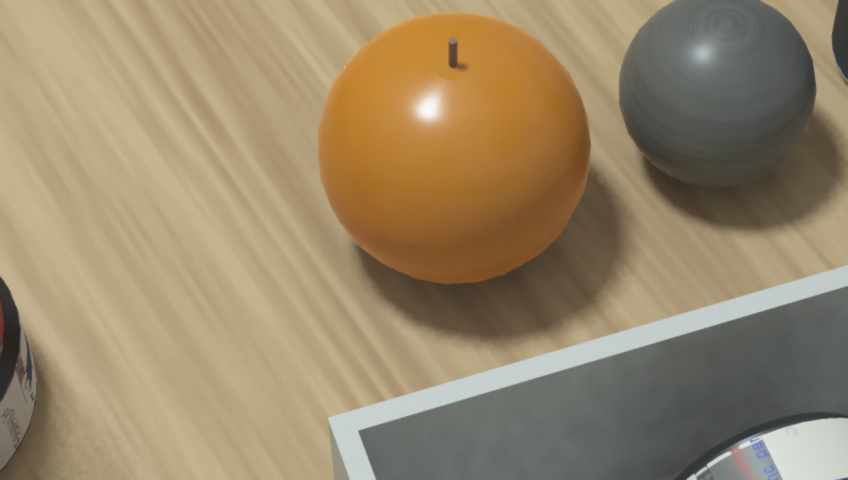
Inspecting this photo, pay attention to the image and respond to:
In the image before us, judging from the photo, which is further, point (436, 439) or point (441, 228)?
point (441, 228)

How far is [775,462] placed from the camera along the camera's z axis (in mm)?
506

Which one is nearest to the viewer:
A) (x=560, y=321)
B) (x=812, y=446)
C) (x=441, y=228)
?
(x=812, y=446)

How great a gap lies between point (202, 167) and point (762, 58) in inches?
7.02

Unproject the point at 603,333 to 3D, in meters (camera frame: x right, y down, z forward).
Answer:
(0.053, 0.028, 0.611)

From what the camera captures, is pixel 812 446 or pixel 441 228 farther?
pixel 441 228

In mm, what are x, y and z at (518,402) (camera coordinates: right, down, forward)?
(24, 41, 521)

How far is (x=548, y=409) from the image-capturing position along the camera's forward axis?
0.528 m

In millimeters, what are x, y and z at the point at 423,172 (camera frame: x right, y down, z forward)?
(0, -19, 569)

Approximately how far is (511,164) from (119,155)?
147mm

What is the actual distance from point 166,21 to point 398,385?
0.164 metres

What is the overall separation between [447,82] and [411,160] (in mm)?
24

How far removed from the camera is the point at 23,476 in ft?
1.922

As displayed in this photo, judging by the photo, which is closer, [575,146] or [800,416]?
[800,416]

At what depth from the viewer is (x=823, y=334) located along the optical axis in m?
0.545

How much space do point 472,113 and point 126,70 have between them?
155 mm

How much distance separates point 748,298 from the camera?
1.729 feet

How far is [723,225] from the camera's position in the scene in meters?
0.634

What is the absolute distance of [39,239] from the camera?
635 mm

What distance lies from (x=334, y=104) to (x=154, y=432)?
107 mm

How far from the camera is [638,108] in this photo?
61.3 cm

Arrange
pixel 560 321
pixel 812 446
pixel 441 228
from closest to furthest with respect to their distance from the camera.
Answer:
pixel 812 446 → pixel 441 228 → pixel 560 321

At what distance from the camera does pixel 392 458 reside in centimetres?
52.2
